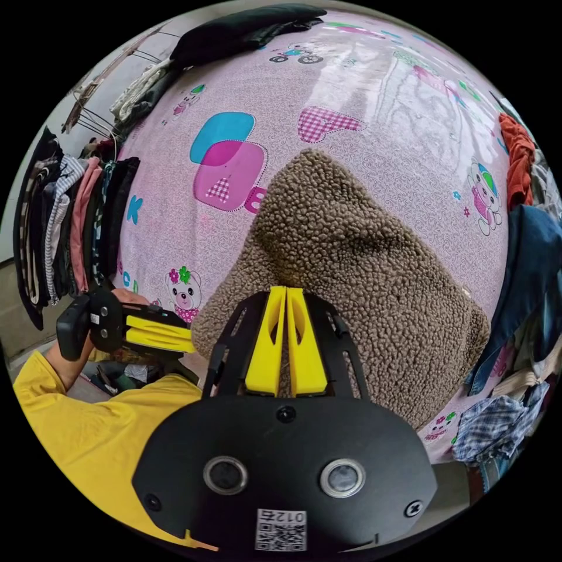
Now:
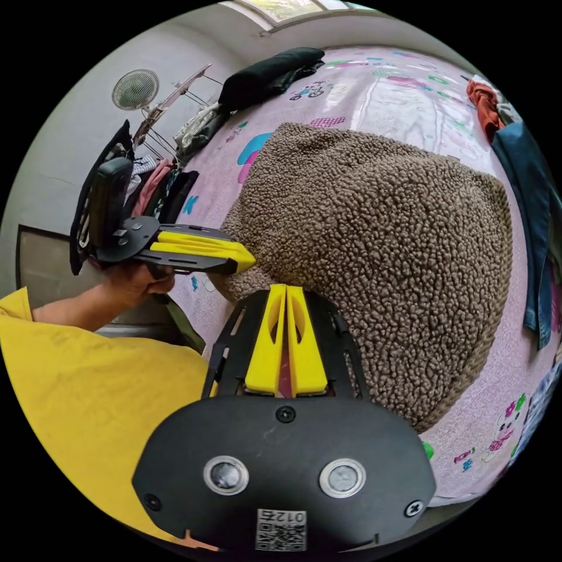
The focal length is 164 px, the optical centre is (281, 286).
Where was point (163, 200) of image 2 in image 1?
[101, 209]
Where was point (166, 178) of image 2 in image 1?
[100, 182]
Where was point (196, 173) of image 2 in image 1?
[137, 161]
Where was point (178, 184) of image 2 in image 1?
[115, 181]
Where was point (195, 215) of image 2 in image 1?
[144, 231]
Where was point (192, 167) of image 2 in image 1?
[131, 149]
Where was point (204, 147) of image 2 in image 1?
[146, 118]
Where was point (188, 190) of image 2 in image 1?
[129, 186]
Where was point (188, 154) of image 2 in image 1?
[127, 126]
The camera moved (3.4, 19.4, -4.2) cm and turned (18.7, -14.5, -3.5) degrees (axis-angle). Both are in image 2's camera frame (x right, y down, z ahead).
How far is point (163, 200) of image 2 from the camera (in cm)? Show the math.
Same point in image 1: (101, 209)
Lens distortion: too large to triangulate
Estimated depth: about 48.1 cm
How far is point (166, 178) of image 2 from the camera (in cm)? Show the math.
Same point in image 1: (100, 182)
Lens distortion: too large to triangulate
Estimated depth: about 44.7 cm
